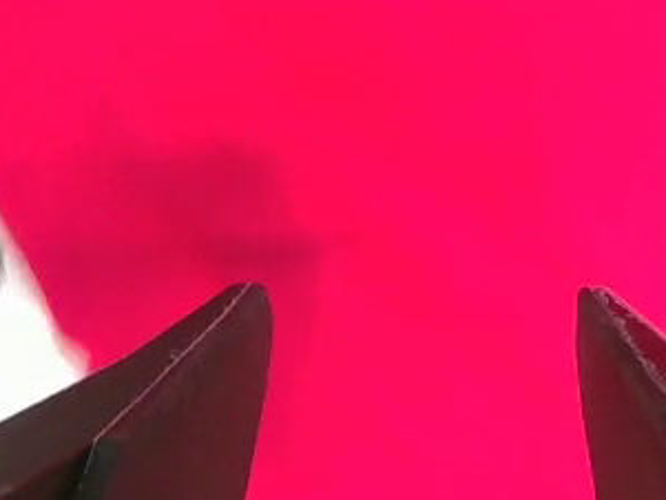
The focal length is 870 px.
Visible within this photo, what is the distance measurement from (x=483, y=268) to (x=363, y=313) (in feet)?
0.11

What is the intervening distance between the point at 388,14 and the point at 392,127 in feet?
0.09

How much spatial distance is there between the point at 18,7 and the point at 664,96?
0.16 meters

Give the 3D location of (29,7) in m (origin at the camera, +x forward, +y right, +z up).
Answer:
(0.173, -0.058, 0.047)

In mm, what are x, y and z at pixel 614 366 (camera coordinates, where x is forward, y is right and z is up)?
(112, 37, -16)

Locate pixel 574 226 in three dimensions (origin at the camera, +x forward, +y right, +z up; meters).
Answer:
(0.231, 0.066, 0.006)

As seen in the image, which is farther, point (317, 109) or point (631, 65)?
point (631, 65)

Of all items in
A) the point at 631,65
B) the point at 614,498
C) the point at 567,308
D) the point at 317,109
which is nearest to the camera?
the point at 614,498

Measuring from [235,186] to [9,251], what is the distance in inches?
1.87

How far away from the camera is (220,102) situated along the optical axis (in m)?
0.19

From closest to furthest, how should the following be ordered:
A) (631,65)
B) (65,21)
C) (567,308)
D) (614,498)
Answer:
1. (614,498)
2. (65,21)
3. (631,65)
4. (567,308)

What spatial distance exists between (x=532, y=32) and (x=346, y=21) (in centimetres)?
4.8

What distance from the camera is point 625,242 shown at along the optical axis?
0.783 ft

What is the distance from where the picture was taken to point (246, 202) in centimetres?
20.1

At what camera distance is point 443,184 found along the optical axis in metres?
0.21

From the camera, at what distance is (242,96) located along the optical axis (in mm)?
191

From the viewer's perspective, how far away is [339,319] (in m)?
0.22

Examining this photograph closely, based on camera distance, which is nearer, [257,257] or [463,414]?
[257,257]

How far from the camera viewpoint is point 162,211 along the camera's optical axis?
0.643 feet

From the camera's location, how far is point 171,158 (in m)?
0.19

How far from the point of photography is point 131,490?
9.2 cm

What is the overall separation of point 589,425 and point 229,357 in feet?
0.19

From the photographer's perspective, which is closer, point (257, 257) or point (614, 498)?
point (614, 498)
